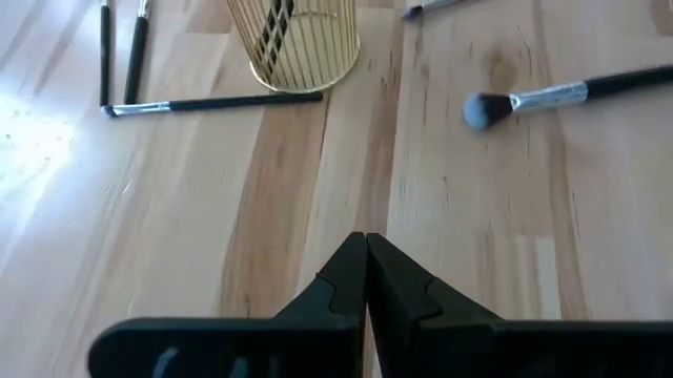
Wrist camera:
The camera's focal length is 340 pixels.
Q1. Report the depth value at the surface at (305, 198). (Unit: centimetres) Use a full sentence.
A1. The estimated depth of the surface at (305, 198) from the camera is 19.7 cm.

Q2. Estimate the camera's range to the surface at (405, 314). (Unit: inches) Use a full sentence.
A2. The distance between the lens and the surface at (405, 314) is 2.6 in.

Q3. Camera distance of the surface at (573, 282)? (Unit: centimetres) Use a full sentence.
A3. The surface at (573, 282) has a depth from the camera of 16.7 cm.

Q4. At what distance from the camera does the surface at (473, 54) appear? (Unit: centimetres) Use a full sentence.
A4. The range from the camera to the surface at (473, 54) is 22.6 cm.

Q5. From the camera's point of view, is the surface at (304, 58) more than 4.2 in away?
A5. Yep.

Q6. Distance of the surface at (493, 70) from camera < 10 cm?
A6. Nope.

